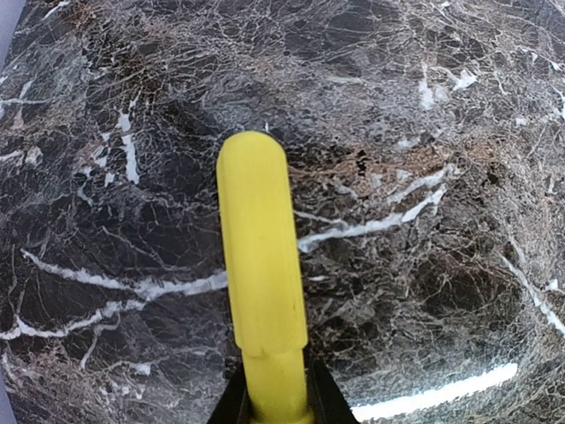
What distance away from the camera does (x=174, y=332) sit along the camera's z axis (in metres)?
0.12

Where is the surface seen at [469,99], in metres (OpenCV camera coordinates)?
(0.101, -0.059, 0.128)

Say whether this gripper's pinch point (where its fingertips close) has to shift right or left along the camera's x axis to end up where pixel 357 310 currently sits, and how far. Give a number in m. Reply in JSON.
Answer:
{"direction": "right", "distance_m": 0.032}

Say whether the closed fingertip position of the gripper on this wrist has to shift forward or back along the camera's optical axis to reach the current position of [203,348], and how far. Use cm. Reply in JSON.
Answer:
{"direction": "forward", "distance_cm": 3.1}

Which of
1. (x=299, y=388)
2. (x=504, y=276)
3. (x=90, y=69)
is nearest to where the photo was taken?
(x=299, y=388)

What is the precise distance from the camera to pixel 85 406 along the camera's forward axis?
0.402 feet

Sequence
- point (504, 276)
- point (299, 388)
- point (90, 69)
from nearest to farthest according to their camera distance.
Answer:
point (299, 388)
point (504, 276)
point (90, 69)

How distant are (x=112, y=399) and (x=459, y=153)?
216mm

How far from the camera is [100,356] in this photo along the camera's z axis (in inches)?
4.93

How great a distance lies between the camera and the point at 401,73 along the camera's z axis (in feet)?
0.43

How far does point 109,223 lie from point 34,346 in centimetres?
9.6

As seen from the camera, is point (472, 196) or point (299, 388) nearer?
point (299, 388)

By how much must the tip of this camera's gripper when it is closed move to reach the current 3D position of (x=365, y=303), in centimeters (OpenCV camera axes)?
(3.6, -1.5, 2.9)

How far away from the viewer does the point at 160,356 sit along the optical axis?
0.12 metres

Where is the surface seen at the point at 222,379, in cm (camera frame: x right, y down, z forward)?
(-2.4, 7.5, 12.2)

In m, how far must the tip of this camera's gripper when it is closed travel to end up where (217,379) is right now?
0.05

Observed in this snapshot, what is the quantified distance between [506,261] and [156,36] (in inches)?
8.66

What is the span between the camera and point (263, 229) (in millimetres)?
69

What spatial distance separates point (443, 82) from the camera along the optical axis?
0.425ft

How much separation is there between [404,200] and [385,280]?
36 mm

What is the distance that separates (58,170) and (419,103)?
7.54 inches

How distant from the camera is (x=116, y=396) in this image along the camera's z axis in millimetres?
123

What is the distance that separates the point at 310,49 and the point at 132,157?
0.333 feet

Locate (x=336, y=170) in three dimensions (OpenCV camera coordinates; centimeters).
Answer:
(2.7, -1.8, 12.8)

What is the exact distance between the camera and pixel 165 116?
0.443 ft

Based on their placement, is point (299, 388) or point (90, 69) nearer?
point (299, 388)

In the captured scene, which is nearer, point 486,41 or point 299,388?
point 299,388
